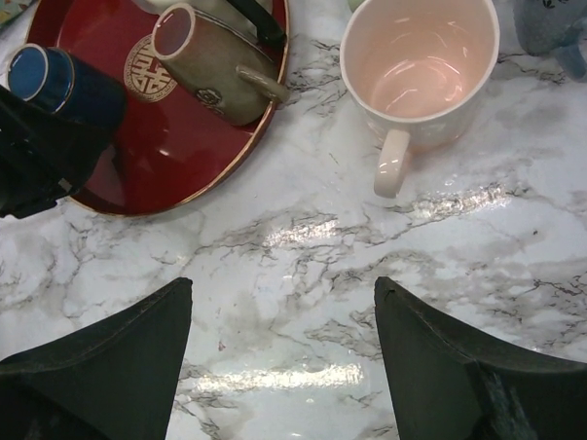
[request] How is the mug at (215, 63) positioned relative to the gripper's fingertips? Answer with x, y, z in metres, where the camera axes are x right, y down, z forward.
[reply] (-0.052, -0.141, 0.119)
